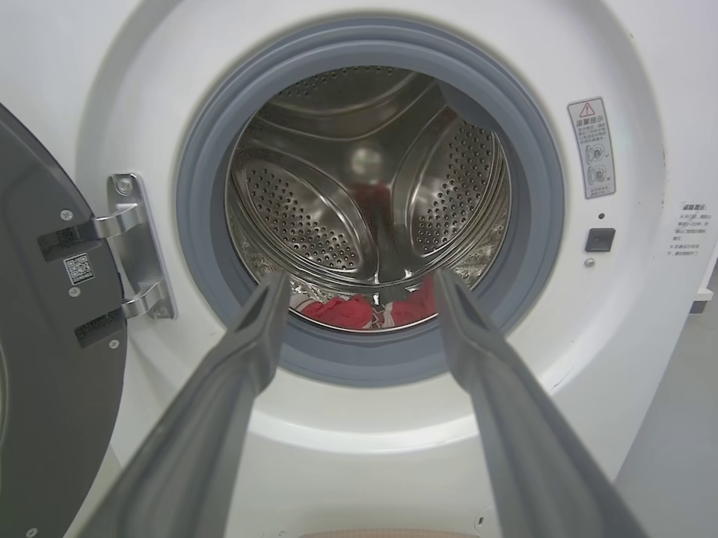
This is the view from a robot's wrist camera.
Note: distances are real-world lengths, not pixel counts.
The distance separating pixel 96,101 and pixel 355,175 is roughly forty-six centimetres.
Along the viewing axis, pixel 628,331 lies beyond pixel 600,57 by nine centimetres.
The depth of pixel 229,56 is twenty-seven centimetres.
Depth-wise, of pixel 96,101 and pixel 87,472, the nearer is pixel 96,101.
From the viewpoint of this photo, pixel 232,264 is thirty-nine centimetres away.
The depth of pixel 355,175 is sixty-nine centimetres.
